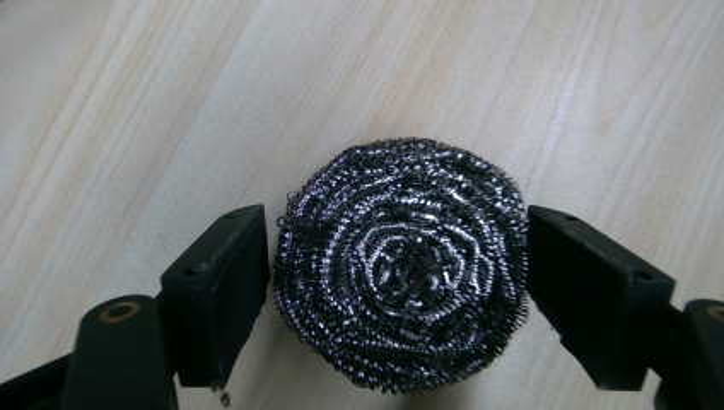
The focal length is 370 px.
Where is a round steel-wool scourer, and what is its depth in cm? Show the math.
Position in the image: (400, 269)
Endpoints: (275, 265), (526, 265)
Apparent size = 526 - 275 = 251 px
Actual size: about 5.5 cm
Distance from the camera = focal length * actual size / apparent size = 370 * 5.5 / 251 = 8.1 cm
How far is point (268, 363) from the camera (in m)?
0.11
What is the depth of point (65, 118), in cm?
11.3
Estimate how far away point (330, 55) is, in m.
0.12
